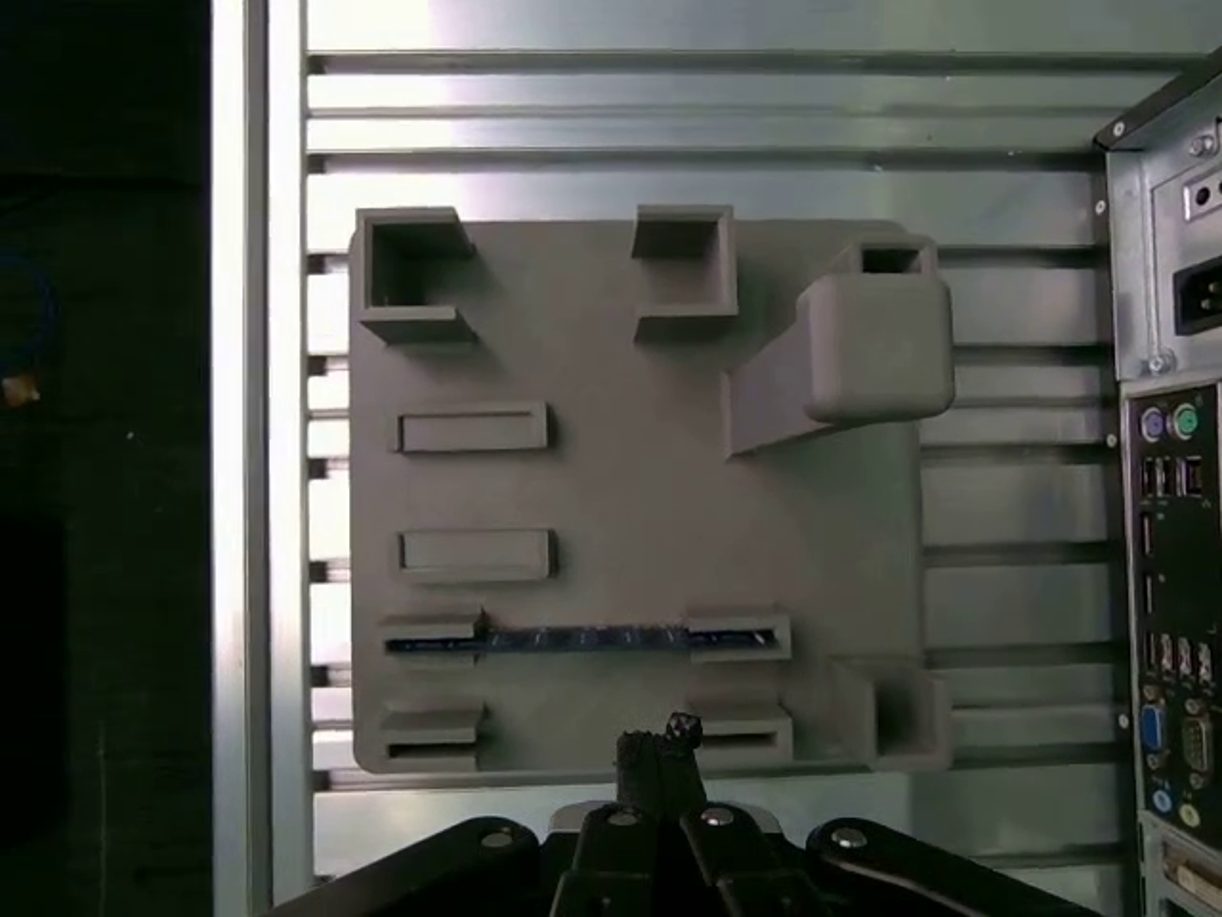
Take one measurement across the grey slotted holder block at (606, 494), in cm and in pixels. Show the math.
Real size ≈ 21.6 cm
Edges: (351, 498), (918, 491)
Size in the image = √((918 − 351)² + (498 − 491)²) = 567 px
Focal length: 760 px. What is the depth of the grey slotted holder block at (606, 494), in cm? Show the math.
Distance = focal length × real size / size in the image = 760 × 21.6 / 567 = 29.0 cm
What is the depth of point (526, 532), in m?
0.275
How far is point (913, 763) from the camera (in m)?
0.250
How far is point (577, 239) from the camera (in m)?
0.289
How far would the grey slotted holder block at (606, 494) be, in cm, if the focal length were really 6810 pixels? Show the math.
Distance = focal length × real size / size in the image = 6810 × 21.6 / 567 = 259.4 cm
